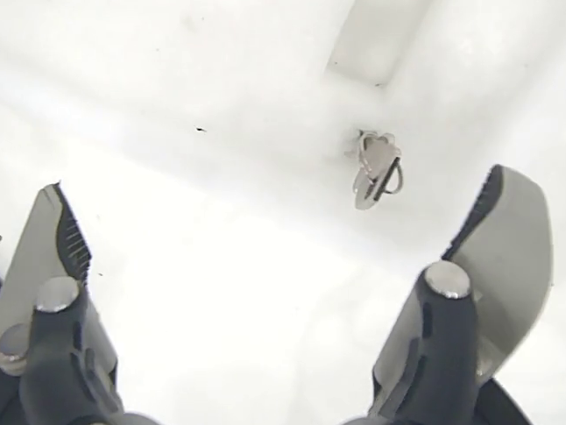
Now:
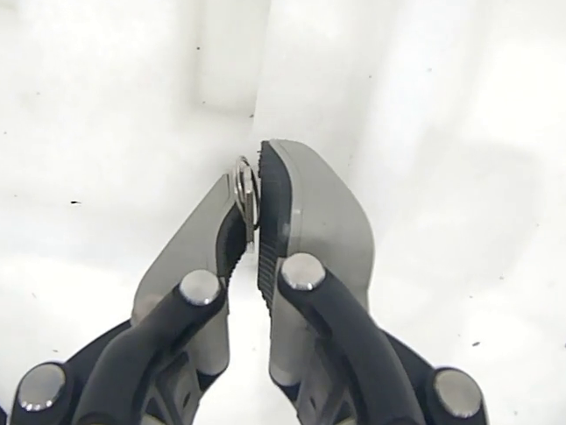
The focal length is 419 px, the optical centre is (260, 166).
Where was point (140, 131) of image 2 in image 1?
[289, 75]
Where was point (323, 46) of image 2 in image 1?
[490, 32]
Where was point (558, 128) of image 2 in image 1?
out of view
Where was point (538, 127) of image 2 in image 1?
out of view
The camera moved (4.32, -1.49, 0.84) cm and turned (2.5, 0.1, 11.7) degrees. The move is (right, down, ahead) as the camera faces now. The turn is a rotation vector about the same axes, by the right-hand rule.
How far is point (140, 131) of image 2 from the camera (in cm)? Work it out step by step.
Same point in image 1: (289, 75)
Lens distortion: small
Corrected for the turn = (289, 75) rotated by (-2.5, -0.1, -11.7) degrees = (271, 90)
Shift in x = 271 - 140 = 131 px
Pixels from centre = 271 - 260 = 11 px
Depth = (focal length * move right - pixels from centre * move ahead) / shift = (419 * 4.32 - 11 * 0.84) / 131 = (1810.08 - 9.24) / 131 = 1800.84 / 131 = 13.7 cm
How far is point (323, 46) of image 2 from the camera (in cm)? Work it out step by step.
Same point in image 1: (490, 32)
Lens distortion: too large to triangulate
Depth by eye ~ 11.7 cm
